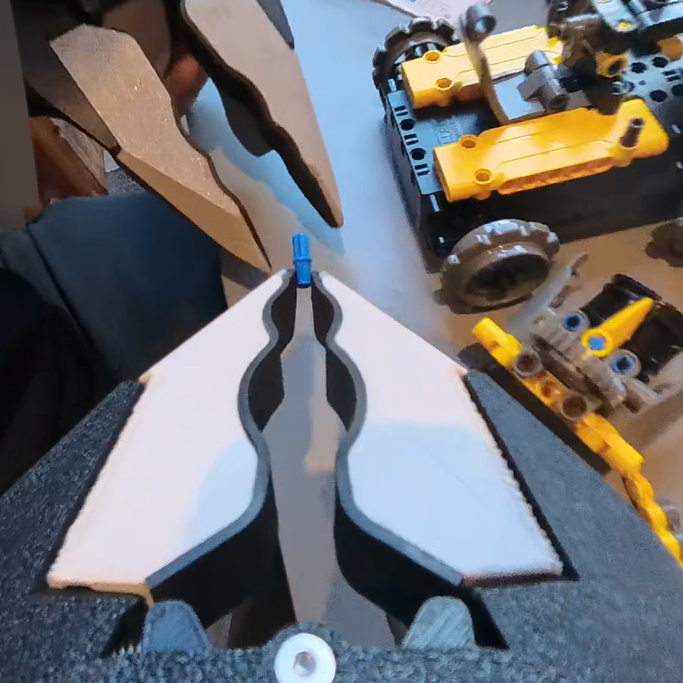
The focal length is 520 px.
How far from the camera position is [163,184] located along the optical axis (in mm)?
172

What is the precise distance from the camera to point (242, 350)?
103mm

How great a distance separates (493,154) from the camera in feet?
0.60

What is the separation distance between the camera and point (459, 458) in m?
0.08

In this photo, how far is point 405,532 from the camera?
0.07m

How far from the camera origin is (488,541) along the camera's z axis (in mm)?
70

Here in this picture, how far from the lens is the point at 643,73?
0.20 metres

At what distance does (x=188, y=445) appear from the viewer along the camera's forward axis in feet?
0.27

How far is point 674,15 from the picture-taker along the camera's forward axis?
0.20 m
